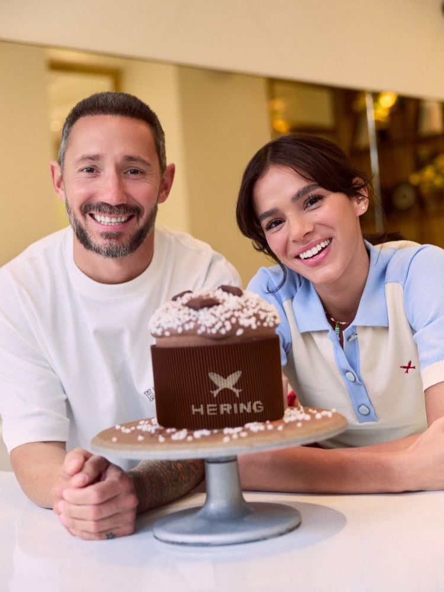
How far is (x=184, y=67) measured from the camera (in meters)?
3.09

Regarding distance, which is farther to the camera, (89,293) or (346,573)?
(89,293)

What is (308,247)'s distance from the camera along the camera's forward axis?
1535 millimetres

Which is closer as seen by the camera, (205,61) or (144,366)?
(144,366)

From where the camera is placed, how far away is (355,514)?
1.08 meters

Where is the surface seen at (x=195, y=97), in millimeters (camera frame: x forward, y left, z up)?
(3111, 106, 781)

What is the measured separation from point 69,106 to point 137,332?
1300 mm

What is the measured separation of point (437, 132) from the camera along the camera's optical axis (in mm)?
4215

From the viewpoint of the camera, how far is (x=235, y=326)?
3.34ft

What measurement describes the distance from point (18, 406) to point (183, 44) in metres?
2.03

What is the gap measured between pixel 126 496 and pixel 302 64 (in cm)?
284

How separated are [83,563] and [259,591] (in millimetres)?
266

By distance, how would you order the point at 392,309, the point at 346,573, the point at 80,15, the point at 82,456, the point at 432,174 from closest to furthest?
the point at 346,573 → the point at 82,456 → the point at 392,309 → the point at 80,15 → the point at 432,174

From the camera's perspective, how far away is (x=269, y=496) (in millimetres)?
1220

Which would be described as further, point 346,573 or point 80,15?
point 80,15

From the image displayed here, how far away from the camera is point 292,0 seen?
3498mm

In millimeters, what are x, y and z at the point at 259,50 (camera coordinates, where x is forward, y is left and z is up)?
(3373, -160, 1046)

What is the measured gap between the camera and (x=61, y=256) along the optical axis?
1713 mm

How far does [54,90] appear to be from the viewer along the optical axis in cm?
266

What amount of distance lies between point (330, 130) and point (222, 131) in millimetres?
706

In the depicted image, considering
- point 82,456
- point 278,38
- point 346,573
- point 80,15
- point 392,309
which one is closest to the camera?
point 346,573

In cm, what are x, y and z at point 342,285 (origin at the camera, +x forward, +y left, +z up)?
(161, -25, 2)

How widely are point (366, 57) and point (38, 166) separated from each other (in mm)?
1934
